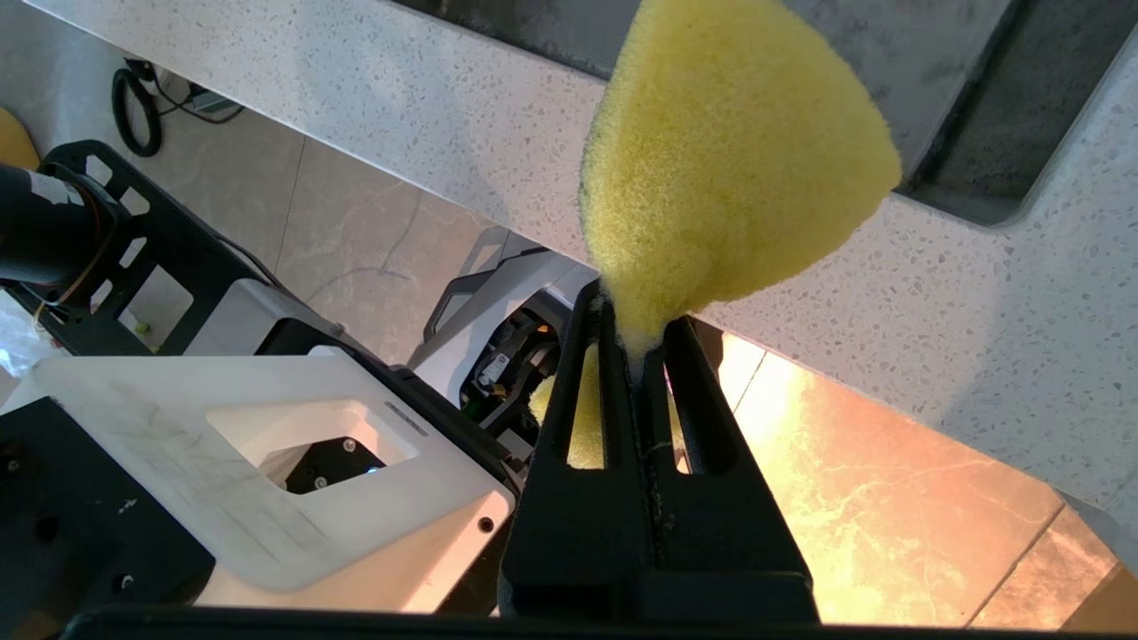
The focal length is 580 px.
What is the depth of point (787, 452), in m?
1.17
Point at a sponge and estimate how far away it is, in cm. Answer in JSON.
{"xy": [741, 170], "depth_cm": 9.3}
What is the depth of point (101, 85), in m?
1.66
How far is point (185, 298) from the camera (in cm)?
46.8
